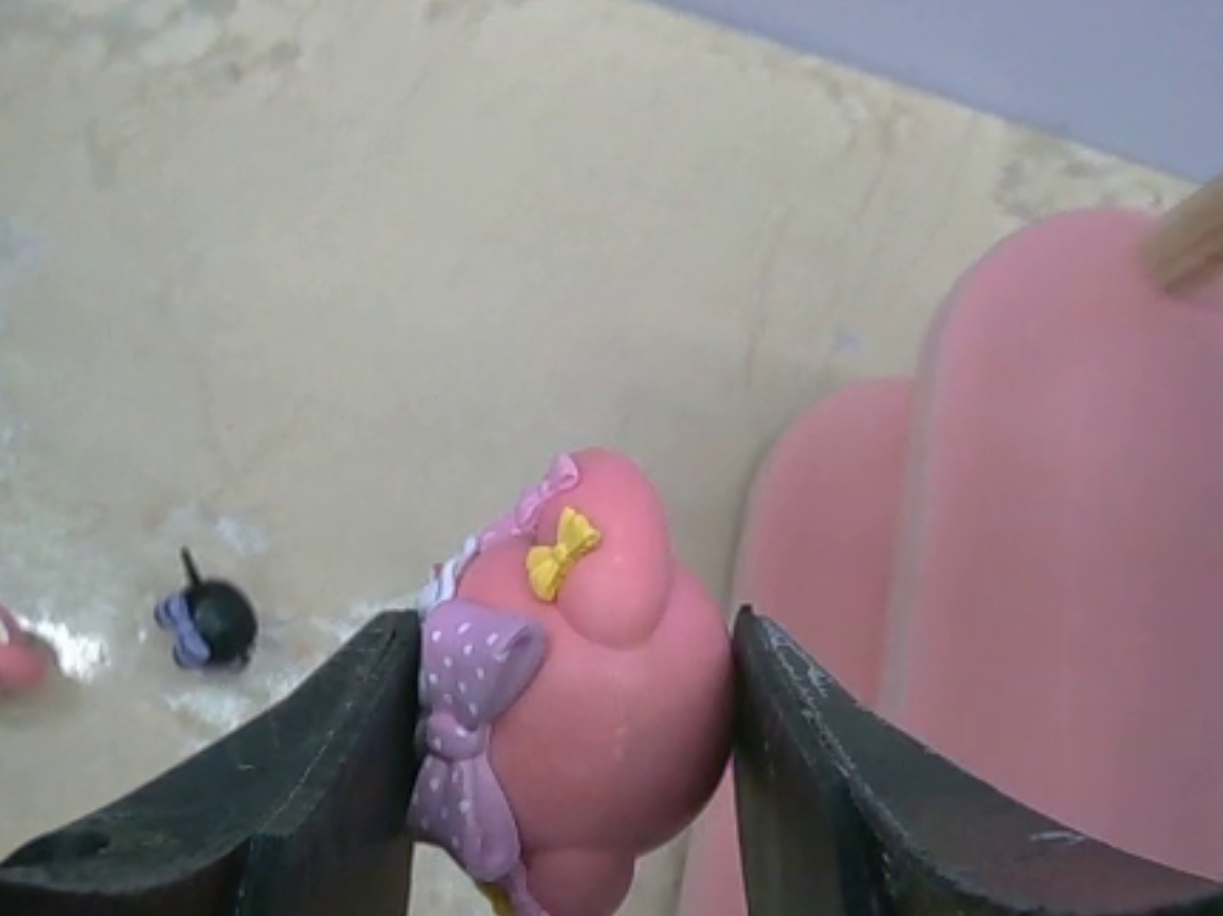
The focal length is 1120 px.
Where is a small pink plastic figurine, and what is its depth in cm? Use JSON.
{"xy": [575, 652], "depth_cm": 12.9}
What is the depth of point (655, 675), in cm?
13.1
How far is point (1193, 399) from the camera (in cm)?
39.9
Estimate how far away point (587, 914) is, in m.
0.14
